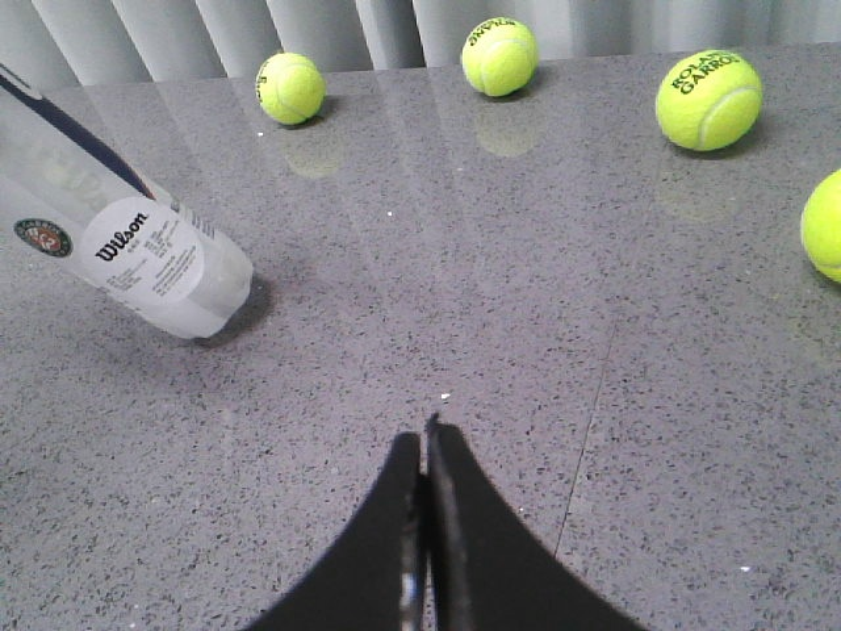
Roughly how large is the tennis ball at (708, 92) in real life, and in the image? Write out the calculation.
Physical size ≈ 6.7 cm
Edge pixels: (708, 50), (708, 150)
Apparent size = 150 - 50 = 100 px
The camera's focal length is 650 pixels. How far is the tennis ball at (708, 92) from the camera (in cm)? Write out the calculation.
Distance = focal length · physical size / apparent size = 650 · 6.7 / 100 = 43.5 cm
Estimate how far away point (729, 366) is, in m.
0.333
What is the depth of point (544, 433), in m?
0.327
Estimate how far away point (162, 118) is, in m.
0.794
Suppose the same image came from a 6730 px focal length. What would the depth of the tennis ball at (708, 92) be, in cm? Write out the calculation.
Distance = focal length · physical size / apparent size = 6730 · 6.7 / 100 = 450.9 cm
